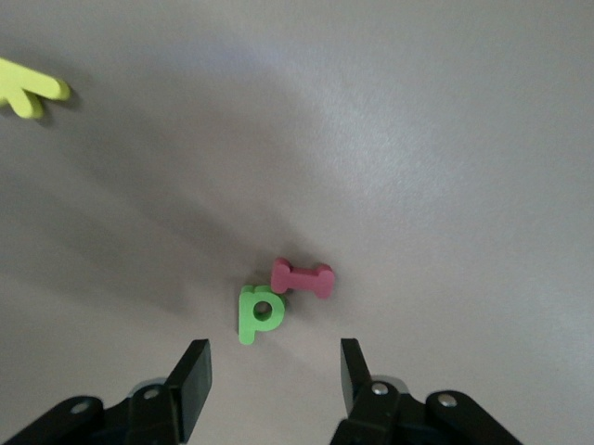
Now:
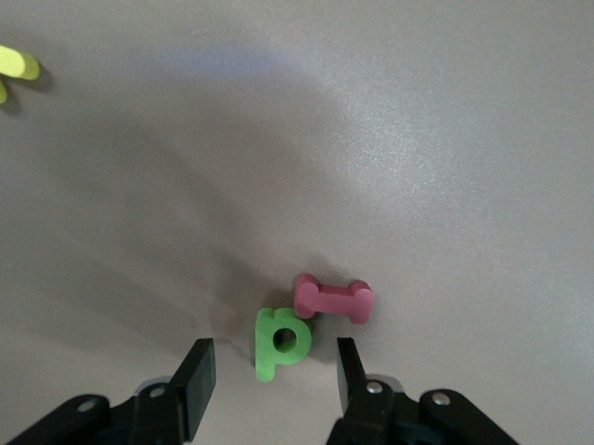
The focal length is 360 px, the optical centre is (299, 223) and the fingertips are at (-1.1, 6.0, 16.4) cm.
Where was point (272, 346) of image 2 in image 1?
[252, 316]
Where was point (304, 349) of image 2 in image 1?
[279, 318]
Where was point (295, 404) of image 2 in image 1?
[271, 365]
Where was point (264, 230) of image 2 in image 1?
[247, 217]
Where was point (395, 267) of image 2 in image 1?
[353, 253]
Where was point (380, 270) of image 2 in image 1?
[341, 255]
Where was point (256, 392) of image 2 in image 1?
[239, 354]
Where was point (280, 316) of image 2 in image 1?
[259, 292]
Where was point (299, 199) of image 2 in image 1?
[277, 190]
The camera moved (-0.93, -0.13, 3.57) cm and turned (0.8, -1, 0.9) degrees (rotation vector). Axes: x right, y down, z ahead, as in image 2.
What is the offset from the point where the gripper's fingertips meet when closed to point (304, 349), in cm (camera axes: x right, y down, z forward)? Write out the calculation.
Match in image 1: (279, 318)
Lens distortion: small
Corrected for the turn = (279, 318) rotated by (-0.8, 1, -0.9) degrees = (287, 324)
Parallax in y = 324 - 349 = -25 px
Pixels from centre = 324 - 223 = 101 px
Depth = (focal length · move down - pixels from centre · move ahead) / parallax = (360 · (-0.13) - 101 · 3.57) / (-25) = (-46.8 - 360.57) / (-25) = -407.37 / (-25) = 16.3 cm
Right of the camera = (x - centre x) · depth / focal length = (304 - 299) · 16.3 / 360 = 0.2 cm
Down from the camera = (y - centre y) · depth / focal length = (349 - 223) · 16.3 / 360 = 5.7 cm
From the fingertips = (right, down, depth) - fingertips = (0.2, 5.7, 16.3) - (-1.1, 6.0, 16.4) = (1.3, -0.3, -0.1) cm
Would closing now pinch that exact spot? yes
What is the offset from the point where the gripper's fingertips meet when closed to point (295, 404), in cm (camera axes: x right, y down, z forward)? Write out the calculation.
Match in image 1: (271, 365)
Lens distortion: small
Corrected for the turn = (271, 365) rotated by (-0.8, 1, -0.9) degrees = (279, 371)
Parallax in y = 371 - 404 = -33 px
Pixels from centre = 371 - 223 = 148 px
Depth = (focal length · move down - pixels from centre · move ahead) / parallax = (360 · (-0.13) - 148 · 3.57) / (-33) = (-46.8 - 528.36) / (-33) = -575.16 / (-33) = 17.4 cm
Right of the camera = (x - centre x) · depth / focal length = (295 - 299) · 17.4 / 360 = -0.2 cm
Down from the camera = (y - centre y) · depth / focal length = (404 - 223) · 17.4 / 360 = 8.7 cm
From the fingertips = (right, down, depth) - fingertips = (-0.2, 8.7, 17.4) - (-1.1, 6.0, 16.4) = (0.9, 2.7, 1.0) cm
Would closing now pinch that exact spot? no
